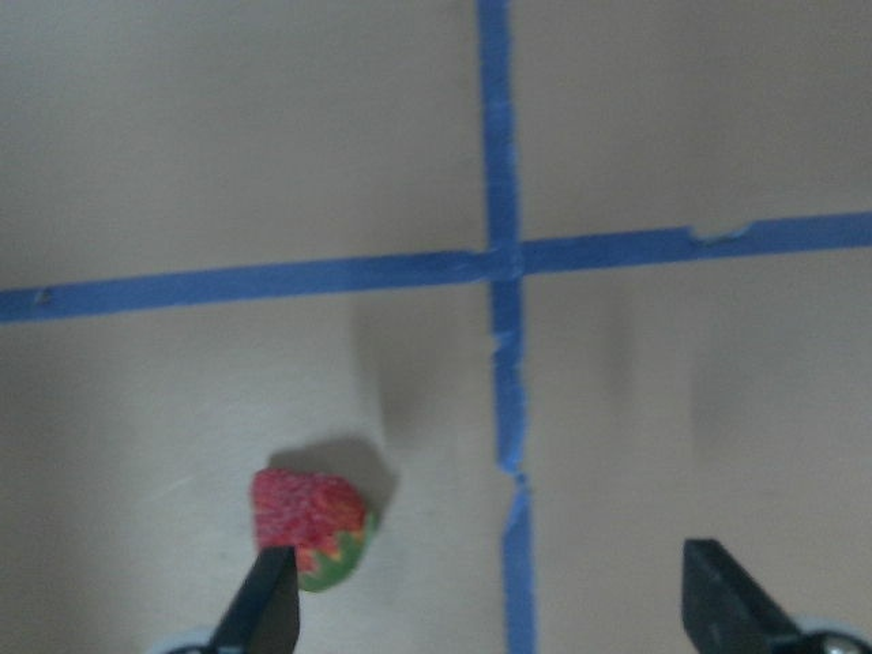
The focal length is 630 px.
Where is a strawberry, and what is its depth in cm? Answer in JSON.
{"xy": [314, 511], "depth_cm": 16.8}
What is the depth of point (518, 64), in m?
0.18
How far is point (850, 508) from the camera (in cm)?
18.9
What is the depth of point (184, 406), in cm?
19.2
